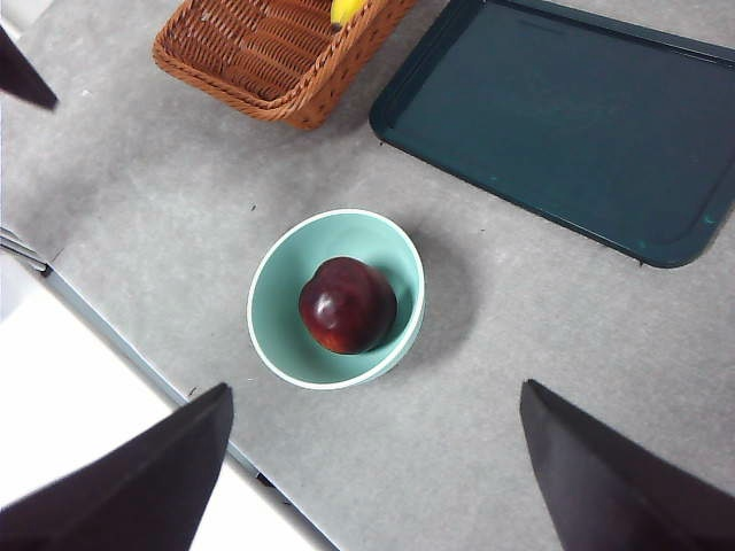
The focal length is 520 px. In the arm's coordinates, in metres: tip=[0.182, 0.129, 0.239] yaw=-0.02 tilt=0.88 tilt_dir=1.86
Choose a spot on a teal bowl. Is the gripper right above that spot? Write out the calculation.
Teal bowl: pixel (277, 346)
Going straight down, the gripper lands at: (503, 478)
Gap right in the image ≈ -0.123 m
Gap up in the image ≈ 0.074 m
Image right, in the arm's axes = (cos(yaw), sin(yaw)) = (cos(-0.02), sin(-0.02)) = (1.000, -0.020)
Image up, in the arm's axes = (-sin(yaw), cos(yaw)) = (0.020, 1.000)
Move = gap right · image right + gap up · image up = -0.123 · (1.000, -0.020) + 0.074 · (0.020, 1.000) = (-0.122, 0.076) m
Target = tip + move = (0.182, 0.129) + (-0.122, 0.076) = (0.060, 0.205) m
Distance to move = √((-0.122)² + 0.076²) = 0.144 m
Lined up (within 0.02 m)? 0.144 ≥ 0.02, so no
